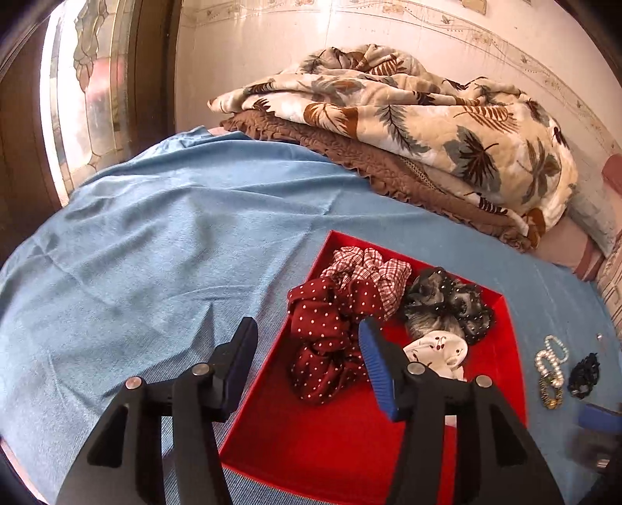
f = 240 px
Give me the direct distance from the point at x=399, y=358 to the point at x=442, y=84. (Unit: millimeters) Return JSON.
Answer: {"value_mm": 770}
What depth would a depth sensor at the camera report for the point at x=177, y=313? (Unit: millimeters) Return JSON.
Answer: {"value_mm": 186}
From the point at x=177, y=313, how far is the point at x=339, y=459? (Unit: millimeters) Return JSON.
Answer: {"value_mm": 177}
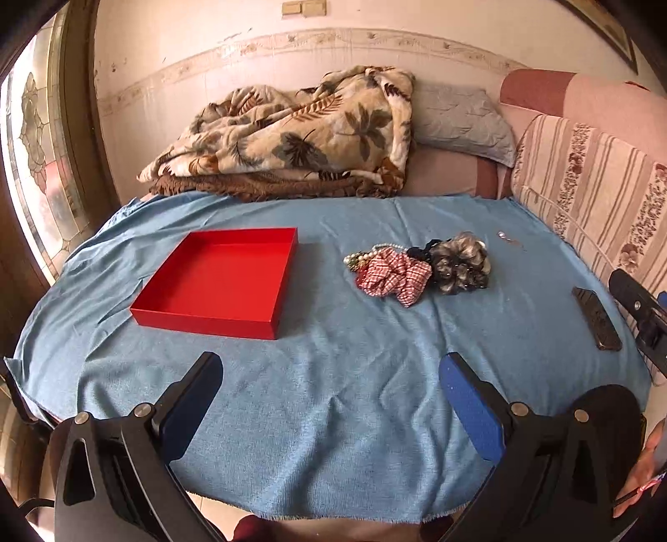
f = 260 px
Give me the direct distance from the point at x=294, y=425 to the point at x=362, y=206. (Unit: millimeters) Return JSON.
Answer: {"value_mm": 528}
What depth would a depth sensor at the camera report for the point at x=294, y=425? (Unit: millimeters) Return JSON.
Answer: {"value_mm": 222}
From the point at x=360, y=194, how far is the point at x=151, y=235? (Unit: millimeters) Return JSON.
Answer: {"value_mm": 575}
